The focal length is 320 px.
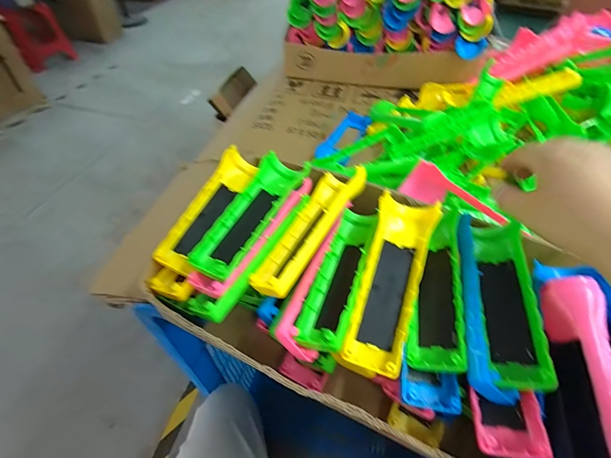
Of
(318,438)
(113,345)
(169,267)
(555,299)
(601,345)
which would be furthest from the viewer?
(113,345)

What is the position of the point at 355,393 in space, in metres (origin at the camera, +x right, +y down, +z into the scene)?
(0.046, 0.154, 0.298)

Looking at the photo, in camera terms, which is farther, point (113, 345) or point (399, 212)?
point (113, 345)

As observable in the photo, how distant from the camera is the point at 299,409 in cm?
93.2

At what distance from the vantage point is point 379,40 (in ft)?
2.254

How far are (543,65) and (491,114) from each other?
262mm

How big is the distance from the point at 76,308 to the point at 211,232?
131.1 centimetres

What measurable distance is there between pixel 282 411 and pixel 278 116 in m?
0.804

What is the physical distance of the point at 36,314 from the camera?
4.103 ft

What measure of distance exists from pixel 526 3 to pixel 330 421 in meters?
1.666

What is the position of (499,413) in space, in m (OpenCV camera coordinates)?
(0.139, 0.133, 0.229)

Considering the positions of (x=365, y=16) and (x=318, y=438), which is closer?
(x=365, y=16)

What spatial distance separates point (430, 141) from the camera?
462 millimetres

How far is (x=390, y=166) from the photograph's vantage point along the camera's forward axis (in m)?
0.425

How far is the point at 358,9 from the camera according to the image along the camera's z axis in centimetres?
63.4

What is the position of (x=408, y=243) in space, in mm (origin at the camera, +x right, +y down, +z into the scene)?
(92, 13, 285)

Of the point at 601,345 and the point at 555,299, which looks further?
the point at 555,299

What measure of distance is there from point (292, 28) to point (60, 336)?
1.381 m

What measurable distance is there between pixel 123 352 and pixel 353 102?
1185 millimetres

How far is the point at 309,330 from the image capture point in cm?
26.2

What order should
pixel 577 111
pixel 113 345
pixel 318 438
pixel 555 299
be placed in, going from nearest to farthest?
pixel 555 299, pixel 577 111, pixel 318 438, pixel 113 345

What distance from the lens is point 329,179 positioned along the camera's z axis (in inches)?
13.74

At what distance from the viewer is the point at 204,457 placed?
0.520 metres
